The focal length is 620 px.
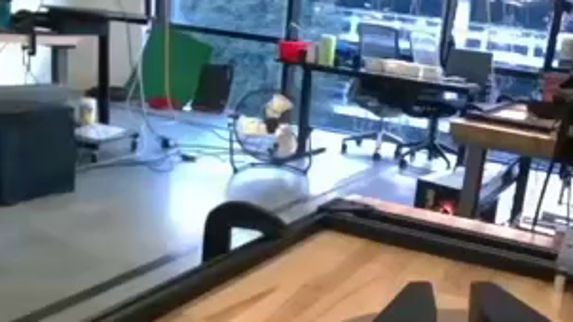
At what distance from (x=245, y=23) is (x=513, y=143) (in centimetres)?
370.4

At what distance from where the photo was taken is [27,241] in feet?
10.057

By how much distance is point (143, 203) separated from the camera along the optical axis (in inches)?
146.81

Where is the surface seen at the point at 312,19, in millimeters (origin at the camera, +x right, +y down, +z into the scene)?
(225, -1119, 5023)

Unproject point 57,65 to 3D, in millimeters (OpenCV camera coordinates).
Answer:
(-1338, -564, 4031)

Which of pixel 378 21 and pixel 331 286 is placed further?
pixel 378 21

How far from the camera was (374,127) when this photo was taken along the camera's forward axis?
4962 millimetres

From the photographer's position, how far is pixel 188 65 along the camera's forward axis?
5212mm

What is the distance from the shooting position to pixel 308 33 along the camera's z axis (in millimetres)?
5051

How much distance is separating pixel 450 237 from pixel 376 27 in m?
4.091

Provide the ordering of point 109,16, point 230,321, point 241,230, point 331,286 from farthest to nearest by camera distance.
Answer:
1. point 109,16
2. point 241,230
3. point 331,286
4. point 230,321

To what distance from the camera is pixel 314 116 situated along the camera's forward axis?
17.040ft

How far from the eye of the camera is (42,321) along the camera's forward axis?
2322 millimetres

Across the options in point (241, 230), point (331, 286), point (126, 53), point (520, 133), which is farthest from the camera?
point (126, 53)

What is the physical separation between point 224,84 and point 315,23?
2.879 feet

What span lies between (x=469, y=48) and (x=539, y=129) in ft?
8.556

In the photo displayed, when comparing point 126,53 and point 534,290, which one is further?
point 126,53

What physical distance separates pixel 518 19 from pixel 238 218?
13.218 ft

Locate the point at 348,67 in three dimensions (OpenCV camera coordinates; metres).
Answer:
(0.479, -0.705, 4.693)

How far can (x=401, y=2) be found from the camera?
15.241 feet

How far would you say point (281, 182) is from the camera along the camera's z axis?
14.038 feet

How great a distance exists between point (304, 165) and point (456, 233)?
13.042ft

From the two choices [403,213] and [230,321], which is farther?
[403,213]
